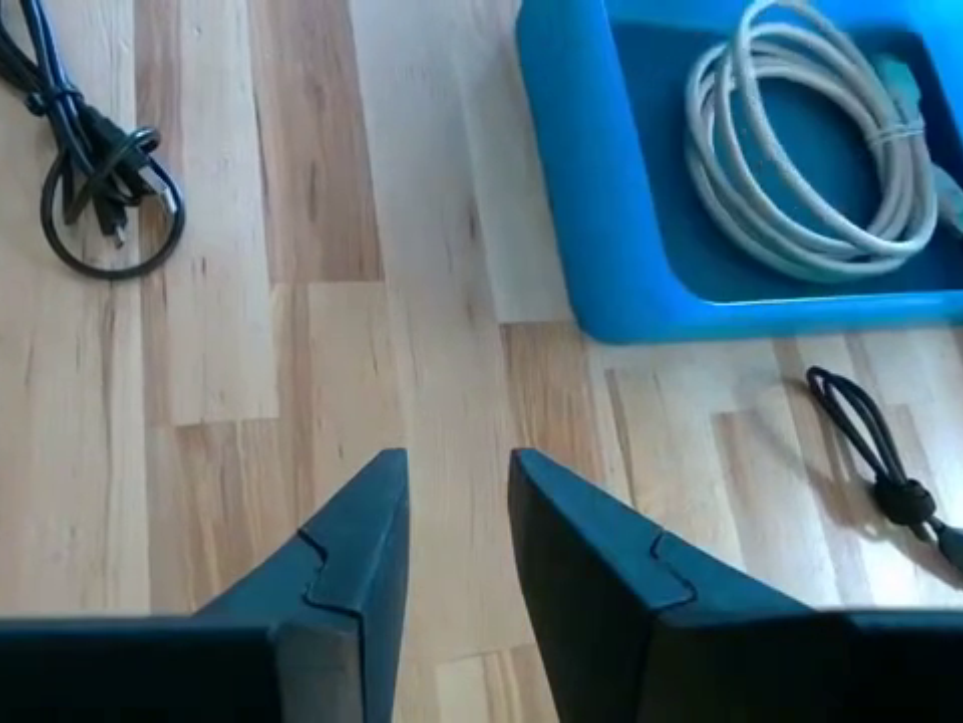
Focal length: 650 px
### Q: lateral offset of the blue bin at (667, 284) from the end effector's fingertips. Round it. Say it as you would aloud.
right by seven centimetres

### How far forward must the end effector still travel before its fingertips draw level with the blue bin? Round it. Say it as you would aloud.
eleven centimetres

